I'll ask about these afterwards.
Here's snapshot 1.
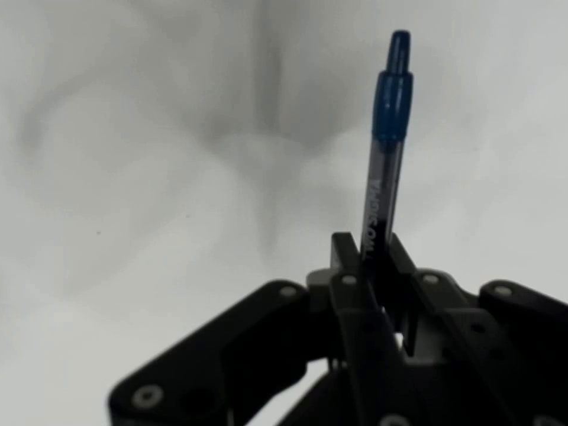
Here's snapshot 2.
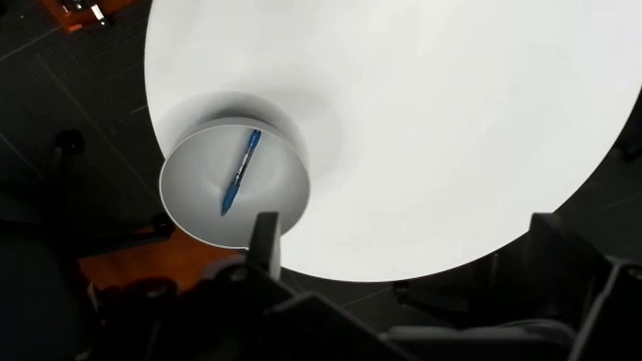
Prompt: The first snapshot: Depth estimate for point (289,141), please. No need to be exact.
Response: The depth is 240mm.

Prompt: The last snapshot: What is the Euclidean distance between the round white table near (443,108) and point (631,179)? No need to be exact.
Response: Roughly 1356mm in a straight line.

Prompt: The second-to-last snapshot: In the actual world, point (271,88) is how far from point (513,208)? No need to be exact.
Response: Around 164mm, point to point.

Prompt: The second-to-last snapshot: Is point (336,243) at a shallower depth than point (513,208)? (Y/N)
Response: Y

